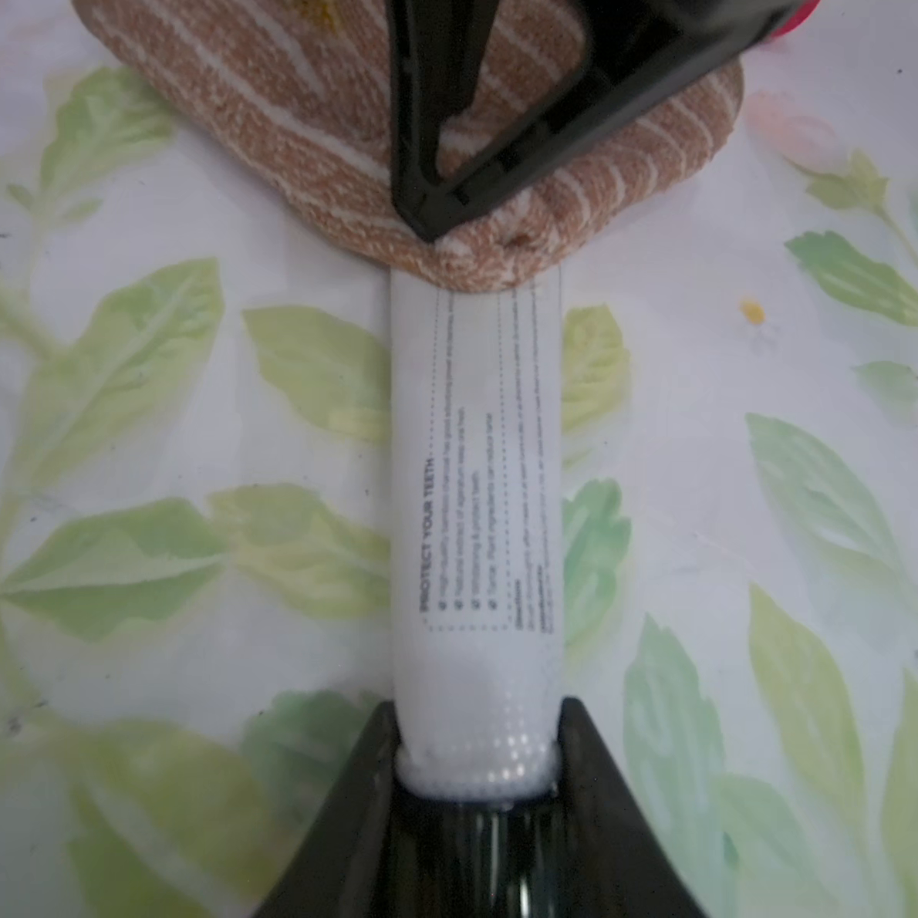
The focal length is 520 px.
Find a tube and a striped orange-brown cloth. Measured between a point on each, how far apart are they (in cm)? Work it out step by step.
Tube: pixel (476, 347), depth ≈ 12.2 cm
Striped orange-brown cloth: pixel (275, 64), depth ≈ 13.4 cm
Offset across the image ≈ 8.8 cm
Depth offset = 13.4 - 12.2 = 1.2 cm
Total distance = sqrt(offset across the image^2 + depth offset^2) = sqrt(8.8^2 + 1.2^2) = 8.9 cm
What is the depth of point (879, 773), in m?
0.112
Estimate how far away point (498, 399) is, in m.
0.118
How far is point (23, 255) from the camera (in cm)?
11.5
